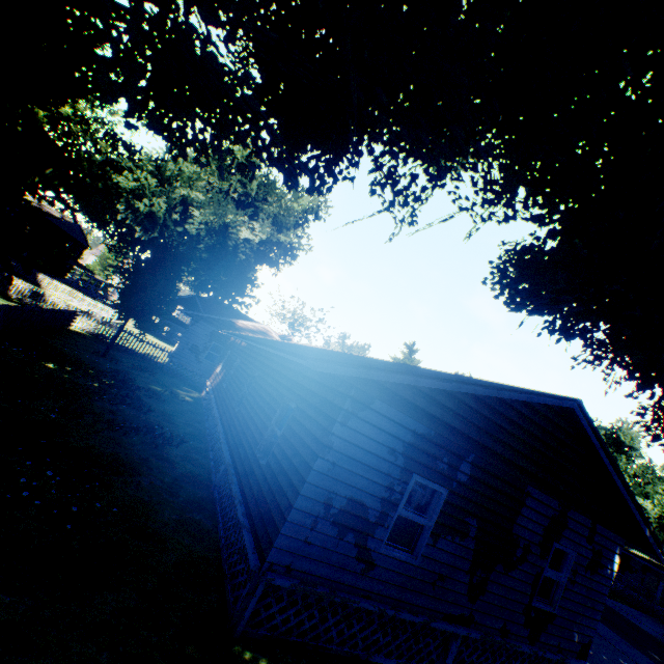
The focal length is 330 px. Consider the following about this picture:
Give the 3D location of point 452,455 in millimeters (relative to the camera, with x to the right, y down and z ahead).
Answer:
(2570, 2636, 7059)

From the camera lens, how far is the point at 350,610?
630cm

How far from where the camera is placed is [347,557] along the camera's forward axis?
6.15 meters

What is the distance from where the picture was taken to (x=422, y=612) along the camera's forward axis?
687 centimetres

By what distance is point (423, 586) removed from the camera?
6.86 m

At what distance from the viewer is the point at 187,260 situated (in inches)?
759

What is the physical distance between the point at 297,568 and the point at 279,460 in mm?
1984

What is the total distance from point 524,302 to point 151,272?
19916 millimetres

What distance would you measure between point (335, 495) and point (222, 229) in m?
33.4

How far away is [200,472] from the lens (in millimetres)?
10789

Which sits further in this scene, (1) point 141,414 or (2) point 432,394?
(1) point 141,414

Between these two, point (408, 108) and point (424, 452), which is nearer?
point (424, 452)

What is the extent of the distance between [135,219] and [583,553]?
42519mm

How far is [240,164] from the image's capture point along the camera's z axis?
40.8 metres

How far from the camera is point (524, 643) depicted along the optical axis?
26.6ft

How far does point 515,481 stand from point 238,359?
1390cm

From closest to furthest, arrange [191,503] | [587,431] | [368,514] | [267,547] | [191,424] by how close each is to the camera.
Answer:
[267,547] < [368,514] < [587,431] < [191,503] < [191,424]

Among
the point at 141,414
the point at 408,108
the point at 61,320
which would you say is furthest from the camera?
the point at 61,320

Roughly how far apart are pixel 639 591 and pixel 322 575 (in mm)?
52737

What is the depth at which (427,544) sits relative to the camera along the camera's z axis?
6.87m

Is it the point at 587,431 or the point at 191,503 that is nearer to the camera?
the point at 587,431

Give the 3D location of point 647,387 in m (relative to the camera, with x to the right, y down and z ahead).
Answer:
(16.03, 2.82, 16.84)

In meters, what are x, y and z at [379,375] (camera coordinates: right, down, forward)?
(0.81, 0.74, 5.70)
